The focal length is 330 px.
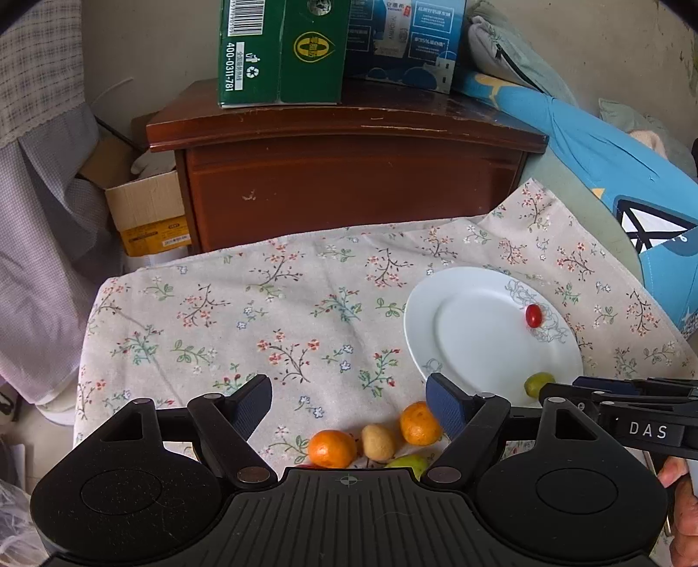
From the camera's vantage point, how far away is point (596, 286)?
332 mm

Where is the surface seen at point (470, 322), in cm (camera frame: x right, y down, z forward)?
(12.3, 2.2, 31.9)

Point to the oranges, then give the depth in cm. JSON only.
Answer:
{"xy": [333, 448], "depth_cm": 19.9}

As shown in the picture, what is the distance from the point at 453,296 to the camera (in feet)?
1.116

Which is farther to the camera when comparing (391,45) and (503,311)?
(391,45)

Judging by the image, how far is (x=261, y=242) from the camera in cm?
36.8

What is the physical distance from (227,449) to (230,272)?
0.965 ft

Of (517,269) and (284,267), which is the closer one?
(284,267)

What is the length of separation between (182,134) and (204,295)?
0.164 metres

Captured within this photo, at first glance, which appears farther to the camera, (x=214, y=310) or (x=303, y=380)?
(x=214, y=310)

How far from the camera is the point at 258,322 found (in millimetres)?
300

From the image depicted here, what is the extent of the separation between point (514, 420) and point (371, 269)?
28.9cm

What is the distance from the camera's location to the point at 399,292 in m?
0.345

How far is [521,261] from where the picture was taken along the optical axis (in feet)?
1.347

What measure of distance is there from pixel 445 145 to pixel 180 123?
29.0cm

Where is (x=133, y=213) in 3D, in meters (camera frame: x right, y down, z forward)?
(-0.319, -0.130, 0.390)

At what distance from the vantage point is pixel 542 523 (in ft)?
0.134

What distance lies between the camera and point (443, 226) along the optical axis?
434mm
